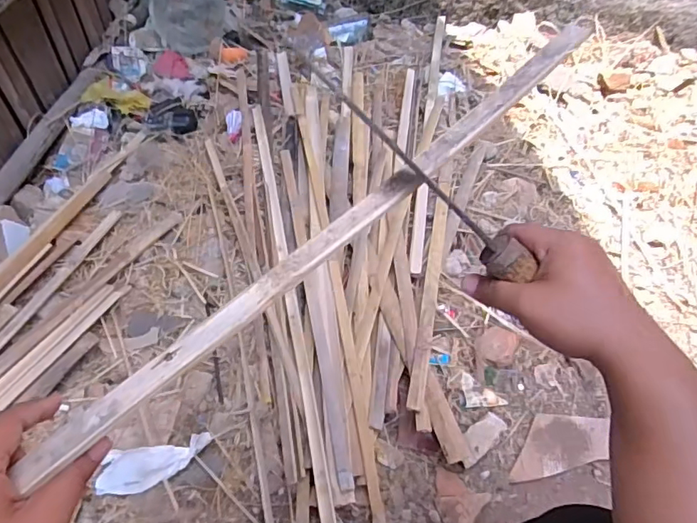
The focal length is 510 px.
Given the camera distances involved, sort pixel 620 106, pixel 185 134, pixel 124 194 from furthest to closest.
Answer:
pixel 620 106 > pixel 185 134 > pixel 124 194

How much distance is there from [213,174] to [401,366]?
1.802 ft

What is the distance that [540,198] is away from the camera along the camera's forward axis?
3.446 ft

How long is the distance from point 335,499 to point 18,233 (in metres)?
0.725

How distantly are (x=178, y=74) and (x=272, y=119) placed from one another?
282 millimetres

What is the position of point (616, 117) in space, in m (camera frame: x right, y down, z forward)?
(0.628, -0.337, 1.220)

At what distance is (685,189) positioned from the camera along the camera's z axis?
3.566ft

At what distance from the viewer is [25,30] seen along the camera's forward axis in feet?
3.259

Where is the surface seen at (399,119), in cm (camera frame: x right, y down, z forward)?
(11.5, -32.1, 115.6)

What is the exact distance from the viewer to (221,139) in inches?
43.16

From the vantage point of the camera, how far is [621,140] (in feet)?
3.839

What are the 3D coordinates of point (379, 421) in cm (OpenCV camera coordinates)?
(4.5, 23.9, 76.8)

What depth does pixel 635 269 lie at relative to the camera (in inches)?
38.88

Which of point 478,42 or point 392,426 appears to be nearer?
point 392,426

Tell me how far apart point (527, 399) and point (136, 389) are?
695 millimetres

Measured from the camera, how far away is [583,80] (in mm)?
1309

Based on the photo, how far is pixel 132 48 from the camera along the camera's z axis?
4.032 feet

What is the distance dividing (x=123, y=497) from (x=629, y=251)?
96.4 cm

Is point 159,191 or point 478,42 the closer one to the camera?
point 159,191

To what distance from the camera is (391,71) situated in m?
1.272

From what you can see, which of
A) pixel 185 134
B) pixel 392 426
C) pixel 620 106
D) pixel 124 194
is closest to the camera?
pixel 392 426

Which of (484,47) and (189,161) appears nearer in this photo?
(189,161)

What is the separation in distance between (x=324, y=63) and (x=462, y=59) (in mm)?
350
